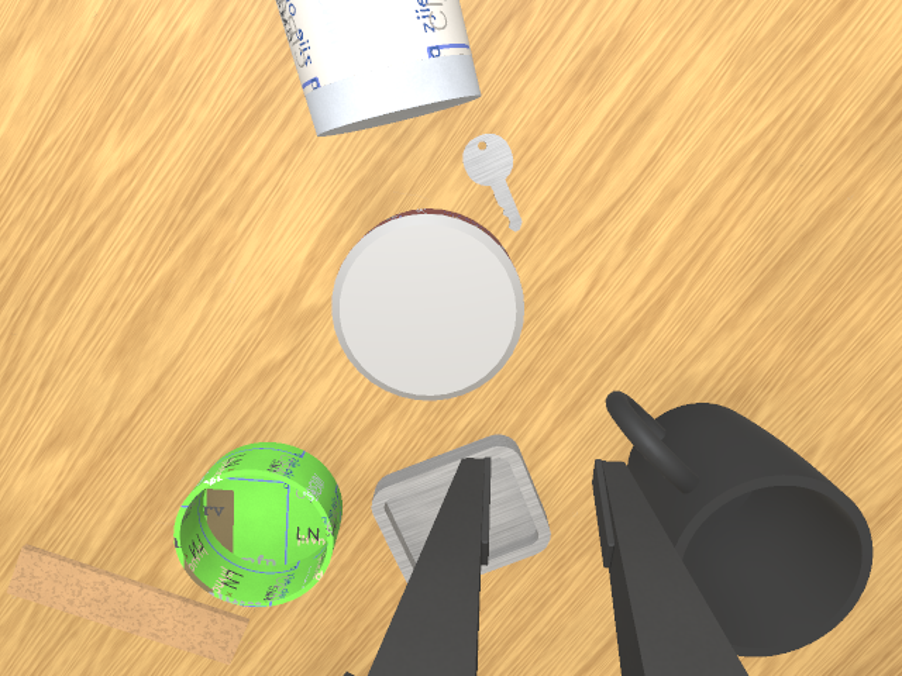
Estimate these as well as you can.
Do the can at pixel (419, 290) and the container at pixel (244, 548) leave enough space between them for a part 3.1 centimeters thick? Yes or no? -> Yes
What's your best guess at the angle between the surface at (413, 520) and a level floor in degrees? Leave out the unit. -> 0
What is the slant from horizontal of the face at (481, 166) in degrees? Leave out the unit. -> 0
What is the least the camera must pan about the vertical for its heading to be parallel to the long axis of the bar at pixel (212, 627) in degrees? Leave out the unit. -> 67
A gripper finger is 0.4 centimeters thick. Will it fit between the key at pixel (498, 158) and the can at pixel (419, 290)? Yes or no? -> Yes
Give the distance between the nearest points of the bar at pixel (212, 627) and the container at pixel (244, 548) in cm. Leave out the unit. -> 3.3
